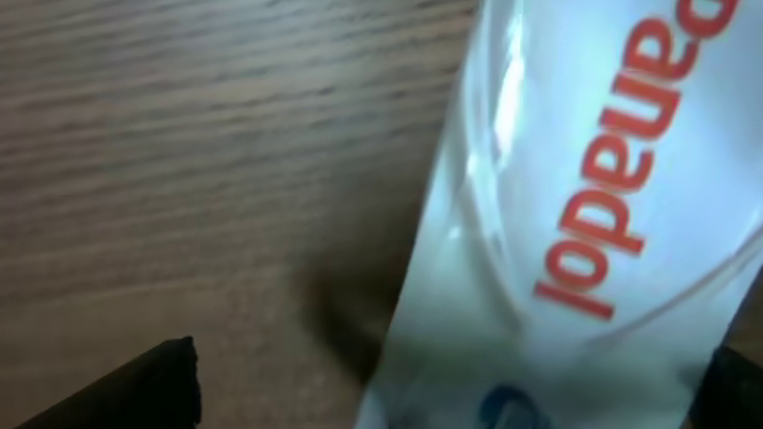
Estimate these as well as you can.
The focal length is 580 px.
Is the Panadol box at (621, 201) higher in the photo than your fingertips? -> Yes.
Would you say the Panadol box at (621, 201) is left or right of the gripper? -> Right, no doubt.
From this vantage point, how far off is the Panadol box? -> I'd estimate 7.9 cm.
